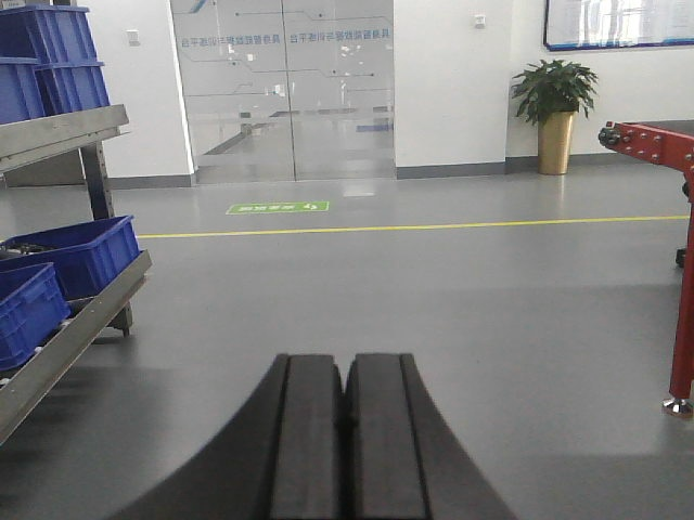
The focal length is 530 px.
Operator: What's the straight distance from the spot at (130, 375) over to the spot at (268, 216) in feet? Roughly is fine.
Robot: 6 feet.
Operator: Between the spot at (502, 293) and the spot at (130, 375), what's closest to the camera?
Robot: The spot at (130, 375).
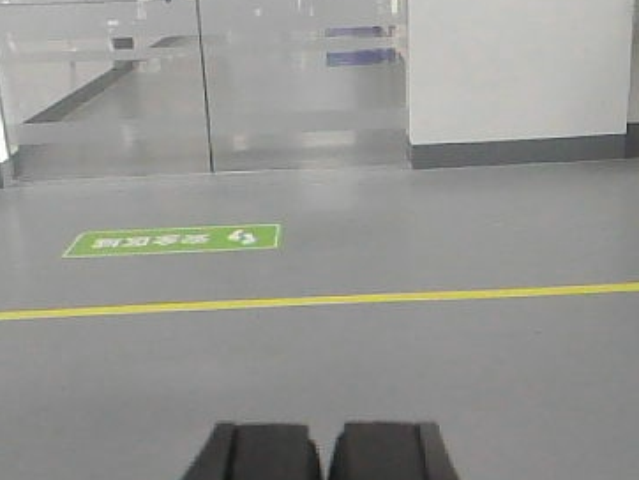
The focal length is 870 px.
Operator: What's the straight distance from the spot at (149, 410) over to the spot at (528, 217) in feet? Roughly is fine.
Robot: 5 feet.
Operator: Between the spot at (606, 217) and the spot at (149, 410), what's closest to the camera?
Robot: The spot at (149, 410).
